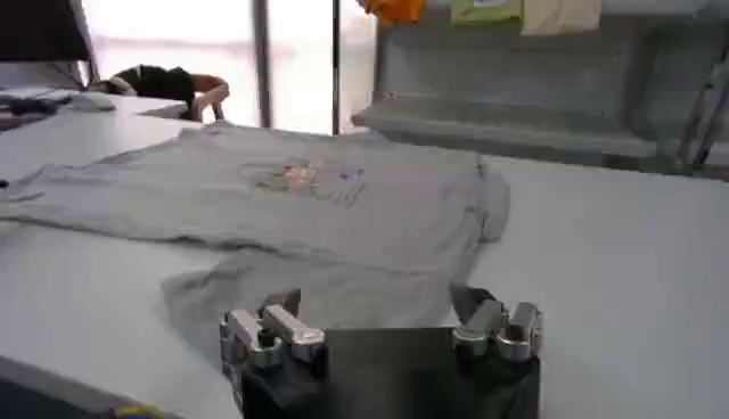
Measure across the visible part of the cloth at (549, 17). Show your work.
Actual span ≈ 19.2 cm
Opposite edges: (523, 17), (599, 17)
Span in the image = 599 − 523 = 76 px
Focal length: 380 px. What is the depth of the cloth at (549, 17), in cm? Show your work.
Distance = focal length × actual span / span in the image = 380 × 19.2 / 76 = 96.0 cm
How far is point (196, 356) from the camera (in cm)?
23.8
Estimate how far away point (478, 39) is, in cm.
140.5
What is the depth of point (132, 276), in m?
0.315
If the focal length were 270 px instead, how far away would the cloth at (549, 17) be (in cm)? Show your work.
Distance = focal length × actual span / span in the image = 270 × 19.2 / 76 = 68.2 cm
